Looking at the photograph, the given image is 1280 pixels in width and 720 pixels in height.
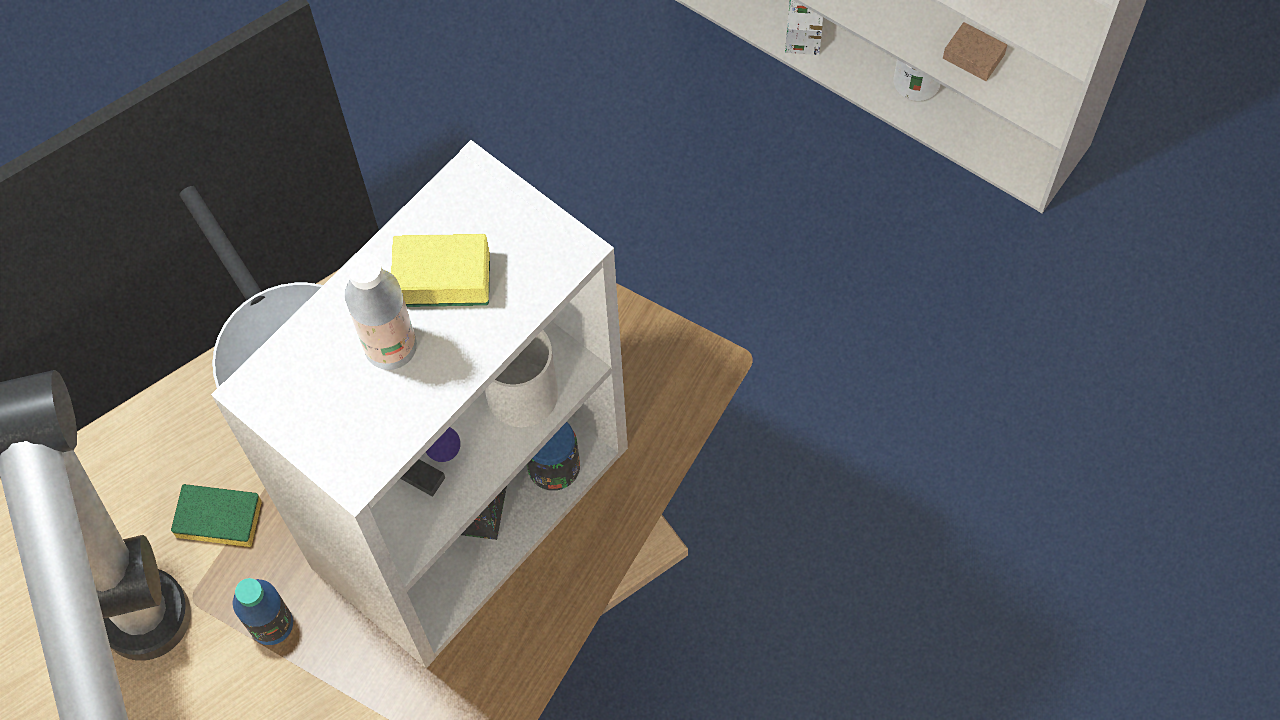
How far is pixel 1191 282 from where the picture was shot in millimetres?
3283

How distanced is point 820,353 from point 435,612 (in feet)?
3.839

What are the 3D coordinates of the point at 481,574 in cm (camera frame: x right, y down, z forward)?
(-19.1, 25.9, 227.9)

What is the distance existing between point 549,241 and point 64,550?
1.858 feet

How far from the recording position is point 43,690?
224.9 cm

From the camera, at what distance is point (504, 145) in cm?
342.4

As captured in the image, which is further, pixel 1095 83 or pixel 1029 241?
pixel 1029 241

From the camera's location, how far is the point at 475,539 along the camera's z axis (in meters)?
2.297

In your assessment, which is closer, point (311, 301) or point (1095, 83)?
point (311, 301)

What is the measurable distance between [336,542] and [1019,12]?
1583 millimetres

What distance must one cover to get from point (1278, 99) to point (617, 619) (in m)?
1.540

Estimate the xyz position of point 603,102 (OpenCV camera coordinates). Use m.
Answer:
(-0.067, -0.471, 3.457)

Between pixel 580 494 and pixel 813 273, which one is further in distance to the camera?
pixel 813 273

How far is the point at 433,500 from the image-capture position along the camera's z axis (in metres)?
2.041

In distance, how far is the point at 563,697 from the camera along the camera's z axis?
9.857 feet

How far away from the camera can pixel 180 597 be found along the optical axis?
2256 mm

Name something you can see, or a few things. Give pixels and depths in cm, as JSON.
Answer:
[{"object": "ball", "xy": [445, 446], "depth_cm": 202.7}]

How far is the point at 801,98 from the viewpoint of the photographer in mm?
3452
